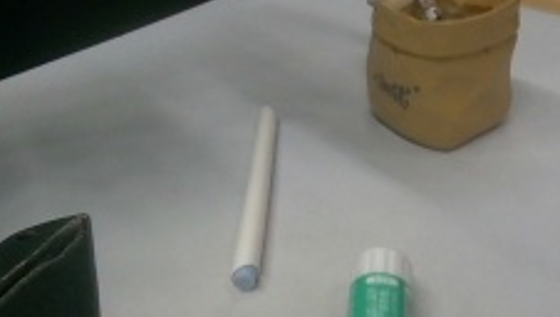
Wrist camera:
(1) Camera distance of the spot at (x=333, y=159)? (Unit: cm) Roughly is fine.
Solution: 31cm
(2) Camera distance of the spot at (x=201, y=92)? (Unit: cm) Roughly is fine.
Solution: 41cm
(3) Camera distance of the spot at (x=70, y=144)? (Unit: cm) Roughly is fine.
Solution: 38cm
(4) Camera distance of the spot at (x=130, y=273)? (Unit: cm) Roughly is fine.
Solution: 26cm
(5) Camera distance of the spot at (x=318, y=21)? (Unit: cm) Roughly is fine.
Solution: 48cm
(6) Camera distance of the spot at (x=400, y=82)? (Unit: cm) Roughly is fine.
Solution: 29cm
